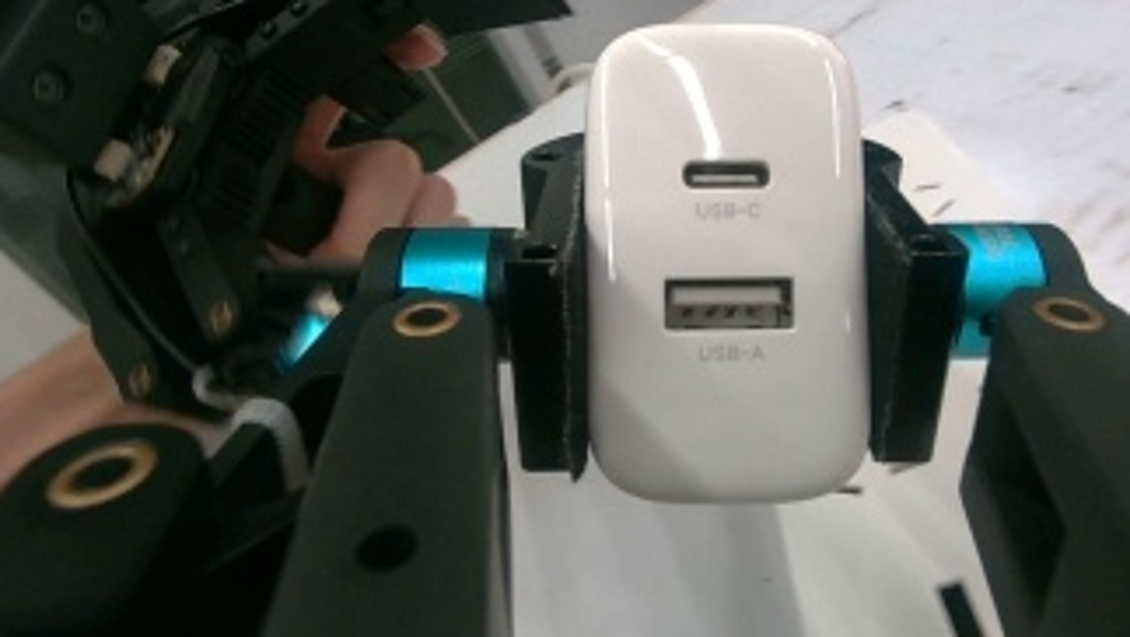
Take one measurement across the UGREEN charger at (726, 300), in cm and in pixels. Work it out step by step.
Real size: about 6.0 cm
Edge pixels: (721, 25), (730, 497)
Size in the image = sqrt((730 - 721)^2 + (497 - 25)^2) = 472 px
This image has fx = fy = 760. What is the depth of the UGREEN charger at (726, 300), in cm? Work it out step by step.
Depth = focal length * real size / size in the image = 760 * 6.0 / 472 = 9.7 cm
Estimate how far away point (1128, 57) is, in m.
0.299
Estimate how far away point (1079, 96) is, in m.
0.295
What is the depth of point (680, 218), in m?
0.096
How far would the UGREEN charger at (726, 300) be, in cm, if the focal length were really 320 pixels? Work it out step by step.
Depth = focal length * real size / size in the image = 320 * 6.0 / 472 = 4.1 cm
